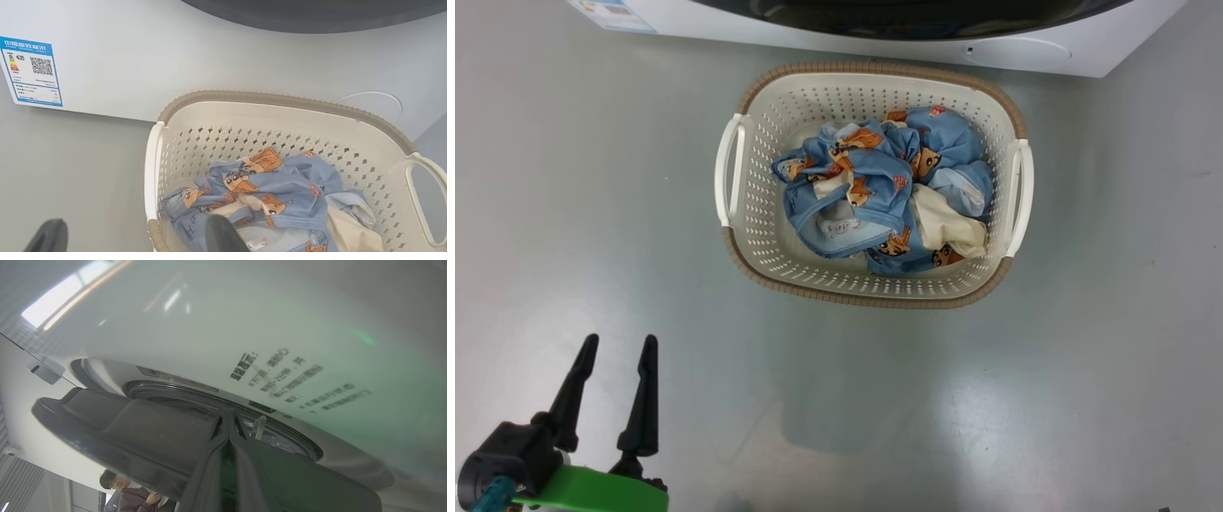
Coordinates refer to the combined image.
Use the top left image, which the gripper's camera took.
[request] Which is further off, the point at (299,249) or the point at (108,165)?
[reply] point at (108,165)
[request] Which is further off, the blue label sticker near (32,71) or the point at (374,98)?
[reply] point at (374,98)
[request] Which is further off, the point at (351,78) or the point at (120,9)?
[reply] point at (351,78)
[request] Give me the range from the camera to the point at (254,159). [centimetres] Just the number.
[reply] 39.0
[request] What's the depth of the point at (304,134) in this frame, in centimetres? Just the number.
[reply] 44.4
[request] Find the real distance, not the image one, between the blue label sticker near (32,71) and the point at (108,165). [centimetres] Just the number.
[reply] 15.1
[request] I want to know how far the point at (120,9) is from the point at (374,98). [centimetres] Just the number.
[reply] 31.4
